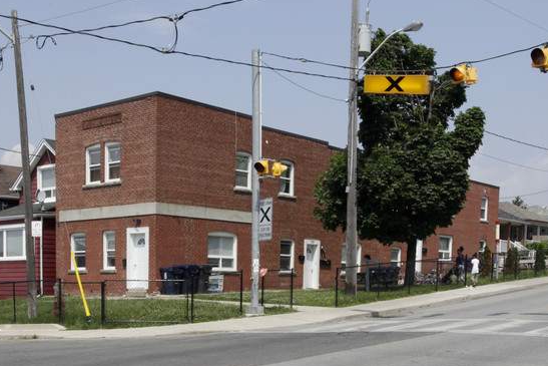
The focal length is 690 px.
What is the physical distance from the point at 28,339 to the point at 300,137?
18.5 metres

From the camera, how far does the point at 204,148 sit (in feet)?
92.2

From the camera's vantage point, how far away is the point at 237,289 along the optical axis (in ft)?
95.8

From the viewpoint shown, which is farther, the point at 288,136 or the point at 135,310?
the point at 288,136

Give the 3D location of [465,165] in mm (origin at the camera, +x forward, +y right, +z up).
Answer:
(26303, 7267, 647)

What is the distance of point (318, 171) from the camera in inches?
1326

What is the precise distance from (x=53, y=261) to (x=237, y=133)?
34.6 feet

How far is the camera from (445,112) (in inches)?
1088

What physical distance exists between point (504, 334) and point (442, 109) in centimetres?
1473

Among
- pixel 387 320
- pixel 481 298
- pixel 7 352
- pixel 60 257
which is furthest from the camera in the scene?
pixel 60 257

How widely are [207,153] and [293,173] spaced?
5579mm

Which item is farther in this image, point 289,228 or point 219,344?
point 289,228

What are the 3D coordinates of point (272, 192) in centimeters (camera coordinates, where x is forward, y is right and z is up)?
(3133, -4, -41)

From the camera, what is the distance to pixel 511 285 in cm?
2896

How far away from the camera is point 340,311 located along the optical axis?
2076 centimetres

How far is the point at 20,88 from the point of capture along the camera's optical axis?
20191 millimetres

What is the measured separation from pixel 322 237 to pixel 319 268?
154 centimetres

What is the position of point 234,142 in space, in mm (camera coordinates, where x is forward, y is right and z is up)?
(29407, -1654, 1696)

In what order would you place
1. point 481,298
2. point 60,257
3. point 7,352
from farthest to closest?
point 60,257
point 481,298
point 7,352

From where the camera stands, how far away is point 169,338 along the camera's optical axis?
52.5ft

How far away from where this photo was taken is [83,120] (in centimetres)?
2941

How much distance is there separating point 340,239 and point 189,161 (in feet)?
35.7

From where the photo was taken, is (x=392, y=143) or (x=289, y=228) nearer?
(x=392, y=143)
